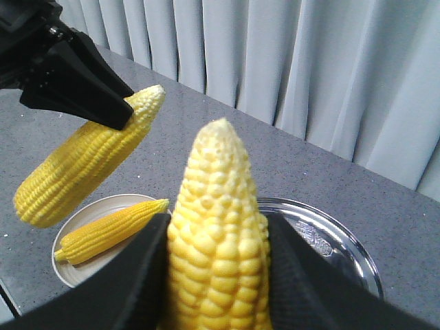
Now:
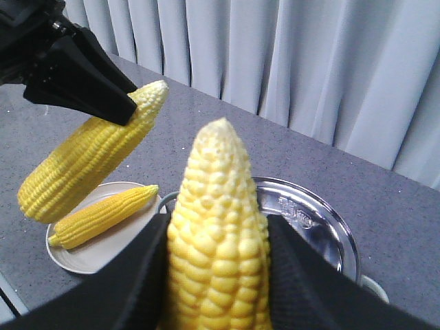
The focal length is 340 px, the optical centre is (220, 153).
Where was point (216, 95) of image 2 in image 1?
[231, 103]
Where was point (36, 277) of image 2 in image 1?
[40, 294]
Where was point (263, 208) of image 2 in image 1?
hidden
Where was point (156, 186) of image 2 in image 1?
[167, 200]
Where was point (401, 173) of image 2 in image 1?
[426, 194]
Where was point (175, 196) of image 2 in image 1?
hidden
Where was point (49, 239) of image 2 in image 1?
[55, 254]
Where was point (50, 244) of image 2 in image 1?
[56, 259]
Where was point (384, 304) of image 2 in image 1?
on the gripper
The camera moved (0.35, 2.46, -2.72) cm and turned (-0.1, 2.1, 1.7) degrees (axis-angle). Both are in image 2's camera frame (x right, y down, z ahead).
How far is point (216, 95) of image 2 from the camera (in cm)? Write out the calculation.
Match in image 1: (231, 103)
Lens distortion: small
Corrected for the turn = (231, 103) rotated by (0.1, -2.1, -1.7) degrees = (217, 102)
Disparity in y = 102 - 95 = 7 px, too small to triangulate
Depth ≈ 95.9 cm
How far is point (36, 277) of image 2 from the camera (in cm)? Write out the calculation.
Match in image 1: (40, 294)
Lens distortion: small
Corrected for the turn = (40, 294) rotated by (0.1, -2.1, -1.7) degrees = (28, 302)
Disparity in y = 302 - 277 = 25 px
Pixels from centre = 302 - 153 = 149 px
Depth = (focal length · move down - pixels from centre · move ahead) / disparity = (340 · 2.46 - 149 · (-2.72)) / 25 = (836.4 - (-405.28)) / 25 = 1241.68 / 25 = 49.7 cm
